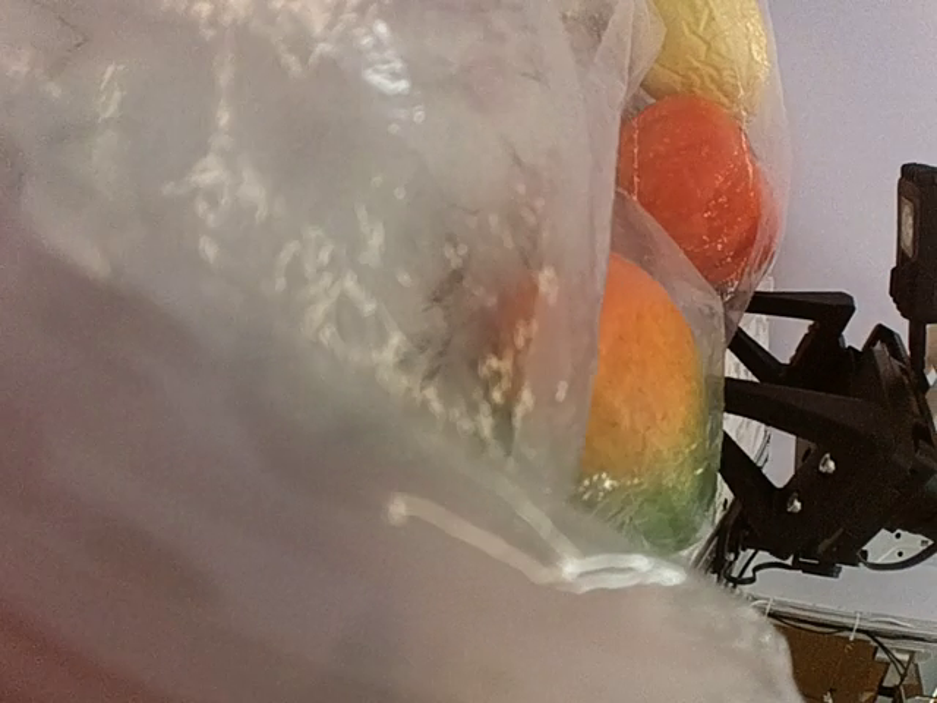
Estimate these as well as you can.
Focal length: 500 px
**Question:** To bring the cream-yellow fruit at pixel column 713, row 54 to the middle of the view, should the viewport pan left or right?
**Answer:** Right.

**Question:** Suppose the orange toy fruit at pixel column 688, row 167 gets bumped rightward in the photo. Does that move it toward the centre?
**Answer:** No.

**Question:** If the photo were read like a map with north at the top, which of the cream-yellow fruit at pixel column 713, row 54 or the orange toy fruit at pixel column 688, row 167 would be further south?
**Answer:** The orange toy fruit.

